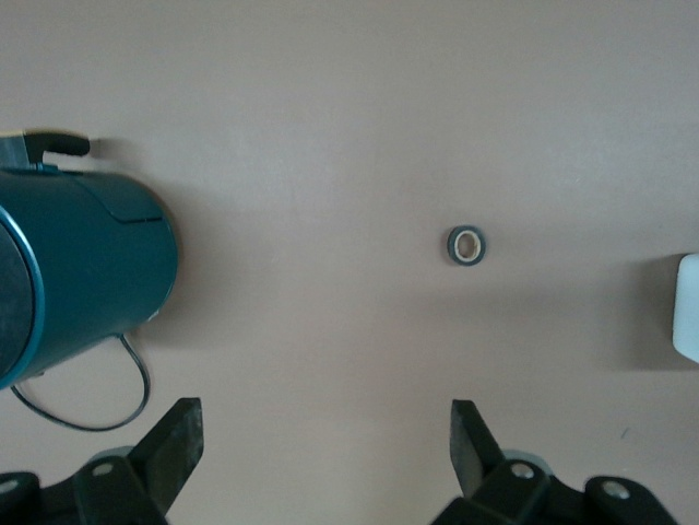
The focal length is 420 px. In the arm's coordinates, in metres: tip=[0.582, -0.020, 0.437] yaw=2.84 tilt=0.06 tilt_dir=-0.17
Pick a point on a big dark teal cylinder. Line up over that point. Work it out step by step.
Big dark teal cylinder: pixel (78, 273)
Spot straight below the gripper: (363, 281)
Offset right in the picture ≈ -0.279 m
Offset up in the picture ≈ 0.037 m
Picture right, in the arm's axes = (cos(yaw), sin(yaw)) = (cos(2.84), sin(2.84)) = (-0.955, 0.297)
Picture up, in the arm's axes = (-sin(yaw), cos(yaw)) = (-0.297, -0.955)
Move = offset right × picture right + offset up × picture up = -0.279 × (-0.955, 0.297) + 0.037 × (-0.297, -0.955) = (0.255, -0.118) m
New position = tip + move = (0.582, -0.020) + (0.255, -0.118) = (0.837, -0.138) m
Distance to move = √(0.255² + (-0.118)²) = 0.281 m
Lined up already (within 0.02 m)? 0.281 ≥ 0.02, so no
